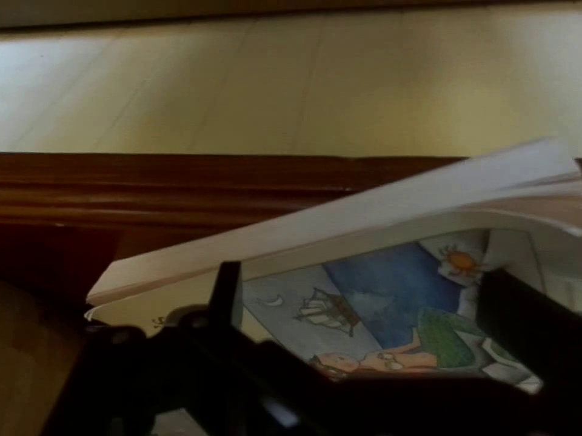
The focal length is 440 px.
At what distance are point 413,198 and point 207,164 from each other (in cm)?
9.7

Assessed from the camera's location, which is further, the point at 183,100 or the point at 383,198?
the point at 183,100

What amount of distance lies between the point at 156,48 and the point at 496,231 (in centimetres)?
42.3

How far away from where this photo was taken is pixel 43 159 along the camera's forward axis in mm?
215

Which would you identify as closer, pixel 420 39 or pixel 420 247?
pixel 420 247

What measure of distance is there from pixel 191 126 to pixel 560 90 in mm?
289

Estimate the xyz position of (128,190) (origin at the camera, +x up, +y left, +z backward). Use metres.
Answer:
(0.012, 0.074, -0.199)

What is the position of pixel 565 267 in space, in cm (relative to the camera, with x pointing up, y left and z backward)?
(-1.6, -9.0, -14.8)

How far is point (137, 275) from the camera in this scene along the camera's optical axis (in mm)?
194

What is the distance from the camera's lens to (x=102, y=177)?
204mm

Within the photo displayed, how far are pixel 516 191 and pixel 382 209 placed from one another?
41 millimetres

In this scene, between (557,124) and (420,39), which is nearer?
(557,124)

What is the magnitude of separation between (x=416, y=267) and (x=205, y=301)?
0.287 ft

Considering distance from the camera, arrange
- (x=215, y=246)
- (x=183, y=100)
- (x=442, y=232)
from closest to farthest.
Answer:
1. (x=442, y=232)
2. (x=215, y=246)
3. (x=183, y=100)

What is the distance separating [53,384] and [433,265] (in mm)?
160

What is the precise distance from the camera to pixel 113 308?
0.20 metres

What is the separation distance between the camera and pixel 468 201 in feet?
0.46

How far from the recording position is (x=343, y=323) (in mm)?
187

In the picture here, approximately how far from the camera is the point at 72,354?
0.20 meters

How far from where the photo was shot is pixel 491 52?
39.3 cm

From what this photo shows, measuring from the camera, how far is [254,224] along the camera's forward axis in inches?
7.05

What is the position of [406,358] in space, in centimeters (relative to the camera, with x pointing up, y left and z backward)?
(-6.2, -5.1, -19.6)

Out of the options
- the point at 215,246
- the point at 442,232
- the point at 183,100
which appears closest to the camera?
the point at 442,232
